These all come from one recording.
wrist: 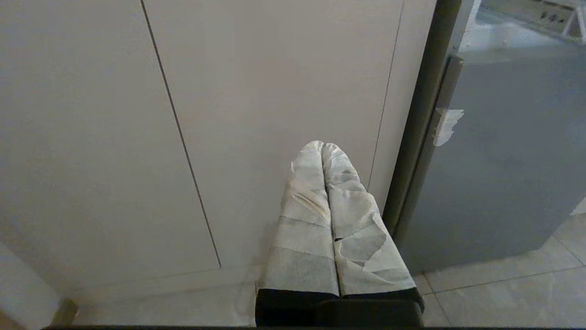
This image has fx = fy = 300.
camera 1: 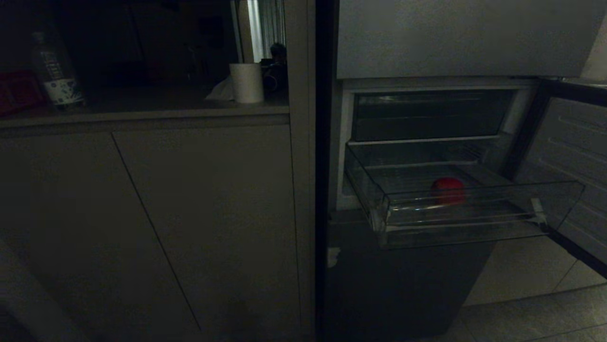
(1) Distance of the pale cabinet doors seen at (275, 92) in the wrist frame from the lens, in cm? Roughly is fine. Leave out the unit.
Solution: 63
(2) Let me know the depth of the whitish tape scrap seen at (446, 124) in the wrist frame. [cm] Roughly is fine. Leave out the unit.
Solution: 65
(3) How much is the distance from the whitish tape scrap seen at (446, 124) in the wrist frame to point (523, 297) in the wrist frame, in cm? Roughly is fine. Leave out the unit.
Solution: 81
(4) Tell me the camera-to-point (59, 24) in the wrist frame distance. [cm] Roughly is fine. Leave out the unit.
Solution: 48
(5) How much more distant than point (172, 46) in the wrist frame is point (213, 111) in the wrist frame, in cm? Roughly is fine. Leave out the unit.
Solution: 10
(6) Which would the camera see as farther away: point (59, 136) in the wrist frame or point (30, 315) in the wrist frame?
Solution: point (30, 315) in the wrist frame
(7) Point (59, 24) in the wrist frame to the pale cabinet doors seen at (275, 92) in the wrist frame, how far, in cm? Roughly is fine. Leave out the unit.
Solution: 37
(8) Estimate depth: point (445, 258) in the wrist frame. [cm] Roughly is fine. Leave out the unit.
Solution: 104
